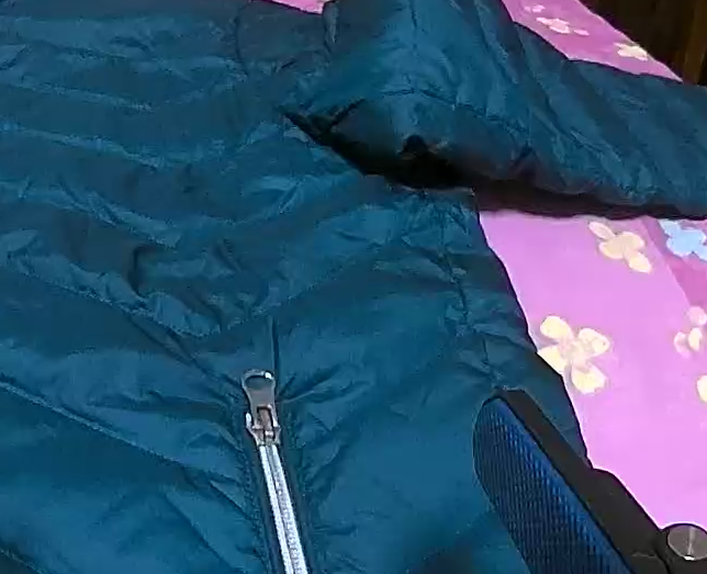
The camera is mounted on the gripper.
Weighing the point at (x=45, y=342) against the point at (x=55, y=200) for camera distance, the nearer is the point at (x=45, y=342).
Weighing the point at (x=282, y=490) against the point at (x=581, y=242) for camera distance, the nearer is the point at (x=282, y=490).
Weighing the point at (x=348, y=565) against the point at (x=256, y=245) for camera distance, the nearer is the point at (x=348, y=565).
From the lens, the point at (x=592, y=548) is about 8 centimetres away.
